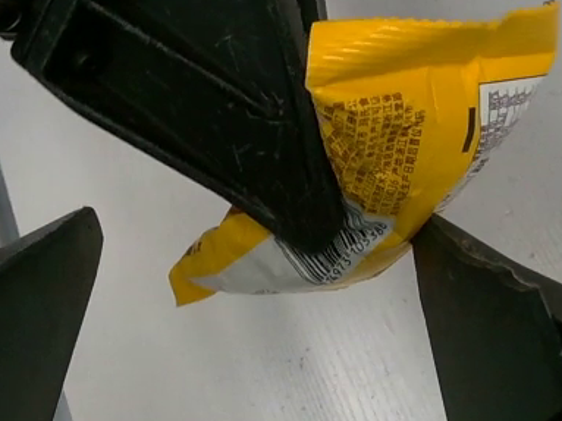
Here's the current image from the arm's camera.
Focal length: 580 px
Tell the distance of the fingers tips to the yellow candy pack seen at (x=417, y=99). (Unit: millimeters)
62 mm
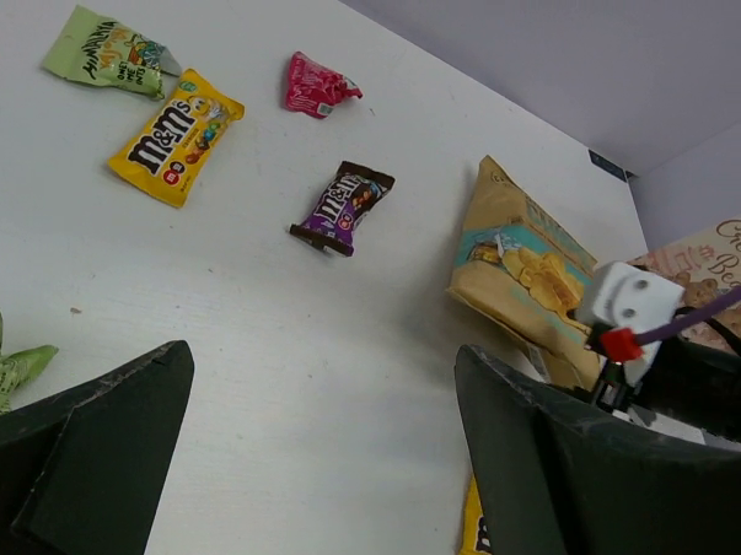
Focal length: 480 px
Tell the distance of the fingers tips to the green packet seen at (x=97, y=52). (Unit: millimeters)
393 mm
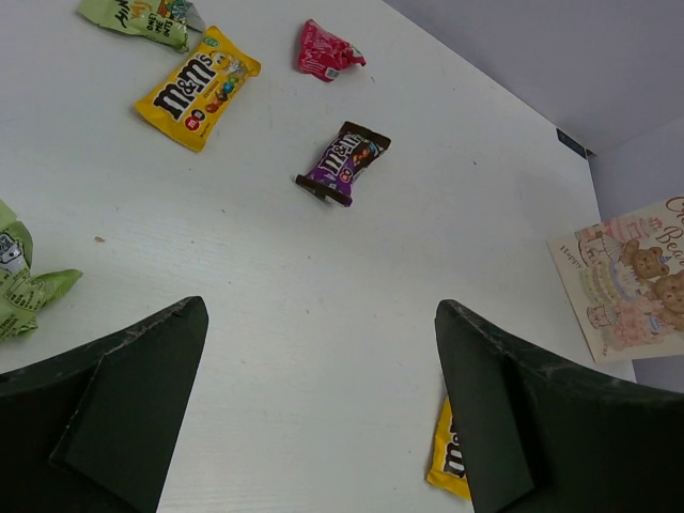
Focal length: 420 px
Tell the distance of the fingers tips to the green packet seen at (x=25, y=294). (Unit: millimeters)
219 mm
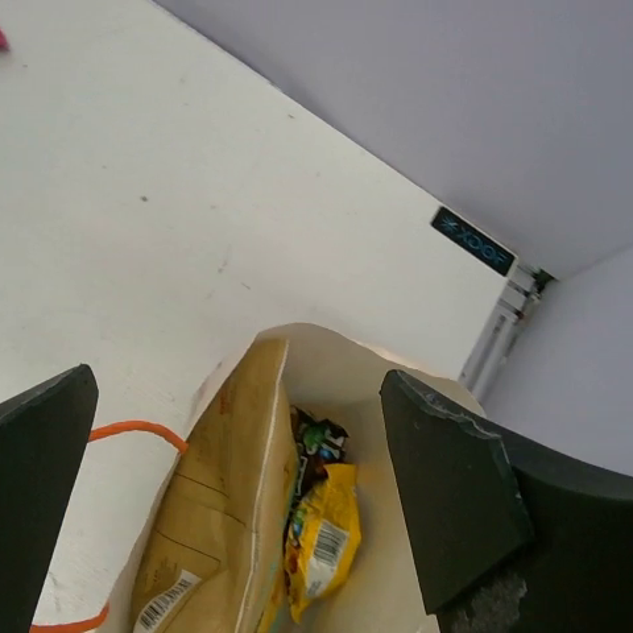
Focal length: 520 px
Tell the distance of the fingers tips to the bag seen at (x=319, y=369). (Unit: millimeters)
165 mm
